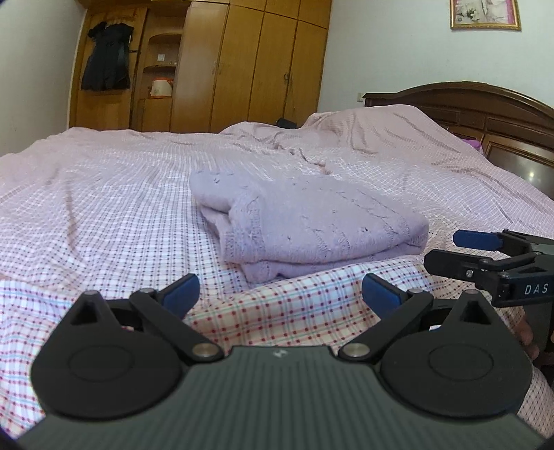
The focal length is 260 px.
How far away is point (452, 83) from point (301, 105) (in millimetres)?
2097

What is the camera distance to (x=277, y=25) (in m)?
2.586

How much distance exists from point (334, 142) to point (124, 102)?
9.548 ft

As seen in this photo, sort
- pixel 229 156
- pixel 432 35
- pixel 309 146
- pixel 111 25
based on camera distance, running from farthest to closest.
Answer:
pixel 111 25
pixel 432 35
pixel 309 146
pixel 229 156

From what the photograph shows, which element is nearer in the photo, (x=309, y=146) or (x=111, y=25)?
(x=309, y=146)

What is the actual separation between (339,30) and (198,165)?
3190mm

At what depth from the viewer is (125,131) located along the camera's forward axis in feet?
3.774

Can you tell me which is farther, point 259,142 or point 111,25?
point 111,25

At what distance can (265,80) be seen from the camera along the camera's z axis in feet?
9.264

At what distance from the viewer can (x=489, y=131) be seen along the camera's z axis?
113.3cm

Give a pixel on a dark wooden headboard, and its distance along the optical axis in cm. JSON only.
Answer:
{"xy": [485, 107], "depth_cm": 112.6}

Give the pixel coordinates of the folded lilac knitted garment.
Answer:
(307, 225)

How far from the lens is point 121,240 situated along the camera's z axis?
0.209m

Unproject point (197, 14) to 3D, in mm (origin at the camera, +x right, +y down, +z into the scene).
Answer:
(-949, -2316, 2200)

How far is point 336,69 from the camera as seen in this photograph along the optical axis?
2784mm

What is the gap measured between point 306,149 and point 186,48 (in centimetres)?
234.6

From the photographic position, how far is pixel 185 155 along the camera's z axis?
661mm

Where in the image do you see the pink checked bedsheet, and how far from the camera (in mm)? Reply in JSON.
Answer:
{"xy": [86, 215], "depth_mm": 231}

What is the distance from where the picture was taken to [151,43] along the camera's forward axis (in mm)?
2608

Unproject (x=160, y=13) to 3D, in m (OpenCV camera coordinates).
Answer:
(-1.610, -2.720, 2.406)
